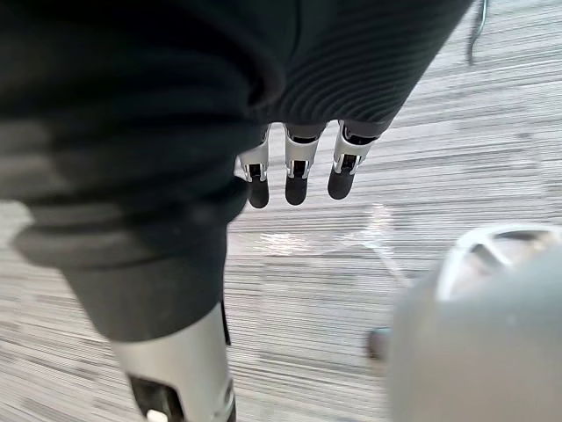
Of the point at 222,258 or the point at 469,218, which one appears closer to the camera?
the point at 222,258

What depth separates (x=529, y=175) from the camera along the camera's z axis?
49.5 centimetres

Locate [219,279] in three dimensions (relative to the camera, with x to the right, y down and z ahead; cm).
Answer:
(-1.4, 1.4, 6.7)

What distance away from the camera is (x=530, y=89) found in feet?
1.73

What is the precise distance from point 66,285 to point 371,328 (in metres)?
0.98

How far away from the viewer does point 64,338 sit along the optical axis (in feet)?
2.77

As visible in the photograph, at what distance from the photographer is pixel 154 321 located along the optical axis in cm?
5.5

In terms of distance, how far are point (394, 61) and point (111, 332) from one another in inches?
3.61

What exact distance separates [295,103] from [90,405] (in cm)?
101.7

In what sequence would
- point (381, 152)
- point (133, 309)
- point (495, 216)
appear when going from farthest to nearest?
point (381, 152), point (495, 216), point (133, 309)

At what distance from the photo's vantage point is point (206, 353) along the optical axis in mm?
64

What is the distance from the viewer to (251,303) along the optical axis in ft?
2.10

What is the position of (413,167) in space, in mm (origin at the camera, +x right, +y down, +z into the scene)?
(300, -118, 573)

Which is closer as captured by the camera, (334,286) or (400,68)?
(400,68)

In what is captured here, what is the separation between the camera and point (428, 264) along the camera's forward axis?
1.696 ft

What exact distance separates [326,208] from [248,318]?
0.32m

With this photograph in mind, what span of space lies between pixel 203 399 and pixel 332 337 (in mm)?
540

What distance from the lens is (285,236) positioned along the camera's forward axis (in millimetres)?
650

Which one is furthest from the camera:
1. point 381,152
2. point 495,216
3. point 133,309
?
point 381,152

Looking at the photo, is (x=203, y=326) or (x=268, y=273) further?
(x=268, y=273)

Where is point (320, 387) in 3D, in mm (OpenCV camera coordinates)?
(93, 335, 538)

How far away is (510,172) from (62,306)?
4.193 feet

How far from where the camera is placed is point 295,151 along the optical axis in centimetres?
15.9
